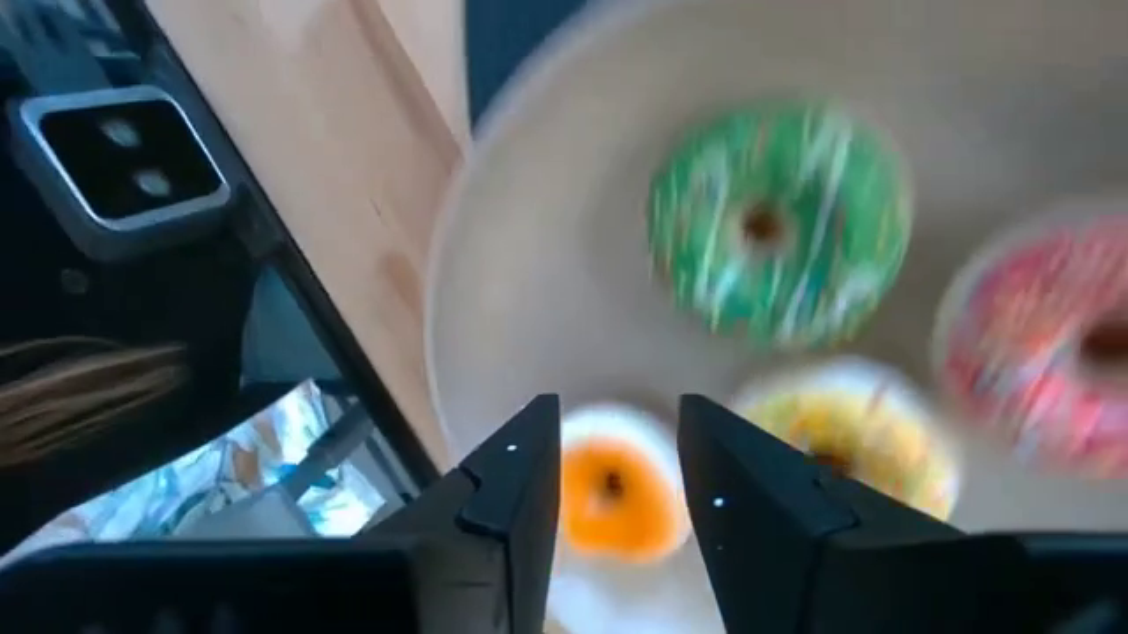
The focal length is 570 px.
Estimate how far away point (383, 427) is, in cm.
24.0
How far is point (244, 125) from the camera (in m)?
0.21
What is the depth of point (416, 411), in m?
0.23
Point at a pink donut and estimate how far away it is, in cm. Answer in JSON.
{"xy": [1031, 326], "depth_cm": 9.2}
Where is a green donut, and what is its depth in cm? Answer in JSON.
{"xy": [781, 201], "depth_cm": 10.2}
